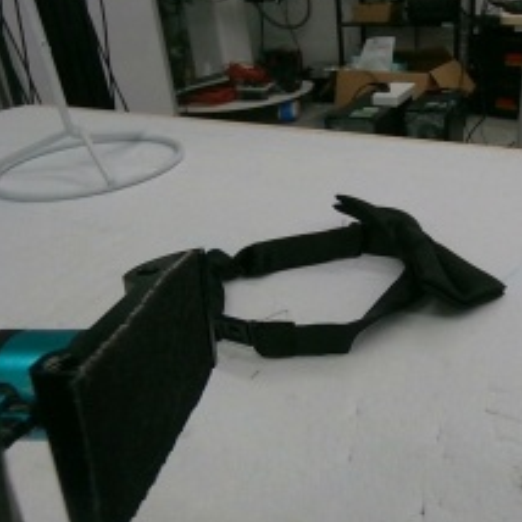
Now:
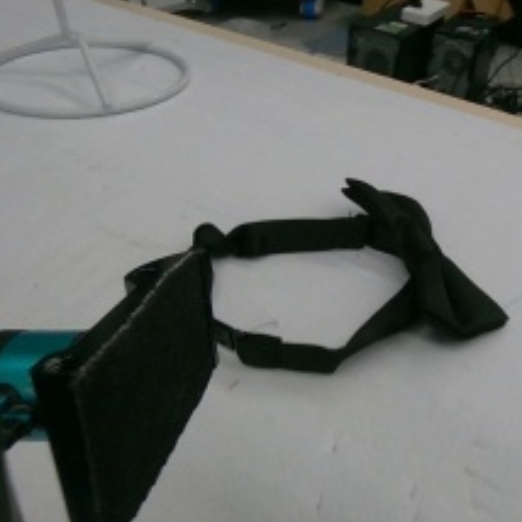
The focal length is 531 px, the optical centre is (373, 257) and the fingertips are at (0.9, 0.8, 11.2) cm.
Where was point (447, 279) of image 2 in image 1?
[442, 260]
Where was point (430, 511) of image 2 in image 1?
[458, 447]
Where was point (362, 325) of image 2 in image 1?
[370, 308]
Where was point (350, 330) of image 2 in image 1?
[360, 312]
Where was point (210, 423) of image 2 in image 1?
[236, 406]
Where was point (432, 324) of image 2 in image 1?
[434, 295]
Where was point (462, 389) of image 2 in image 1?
[471, 348]
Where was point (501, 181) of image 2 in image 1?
[481, 189]
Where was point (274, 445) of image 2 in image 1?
[299, 415]
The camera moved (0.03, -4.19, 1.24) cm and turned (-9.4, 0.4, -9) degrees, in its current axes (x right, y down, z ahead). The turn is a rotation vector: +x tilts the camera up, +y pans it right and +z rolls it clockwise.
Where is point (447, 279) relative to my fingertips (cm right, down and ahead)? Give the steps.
In image 1: (442, 260)
Lens distortion: small
Corrected for the turn = (442, 260) rotated by (9.4, -0.4, 9) degrees = (445, 183)
Shift in y = 183 - 279 = -96 px
Pixels from centre = 183 - 257 = -74 px
Depth = (focal length * move down - pixels from centre * move ahead) / shift = (531 * (-4.19) - (-74) * 1.24) / (-96) = (-2224.89 - (-91.76)) / (-96) = -2133.13 / (-96) = 22.2 cm
Right of the camera = (x - centre x) * depth / focal length = (447 - 373) * 22.2 / 531 = 3.1 cm
Down from the camera = (y - centre y) * depth / focal length = (279 - 257) * 22.2 / 531 = 0.9 cm
From the fingertips = (right, down, depth) - fingertips = (3.1, 0.9, 22.2) - (0.9, 0.8, 11.2) = (2.2, 0.1, 11.0) cm
If I closed now, would that point be between the fingertips? no
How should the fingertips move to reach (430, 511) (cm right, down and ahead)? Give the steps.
In image 1: (458, 447)
Lens distortion: small
Corrected for the turn = (458, 447) rotated by (9.4, -0.4, 9) degrees = (428, 364)
Shift in y = 364 - 511 = -147 px
Pixels from centre = 364 - 257 = 107 px
Depth = (focal length * move down - pixels from centre * move ahead) / shift = (531 * (-4.19) - 107 * 1.24) / (-147) = (-2224.89 - 132.68) / (-147) = -2357.57 / (-147) = 16.0 cm
Right of the camera = (x - centre x) * depth / focal length = (430 - 373) * 16.0 / 531 = 1.7 cm
Down from the camera = (y - centre y) * depth / focal length = (511 - 257) * 16.0 / 531 = 7.7 cm
From the fingertips = (right, down, depth) - fingertips = (1.7, 7.7, 16.0) - (0.9, 0.8, 11.2) = (0.8, 6.9, 4.8) cm
If I closed now, would that point be between the fingertips? no
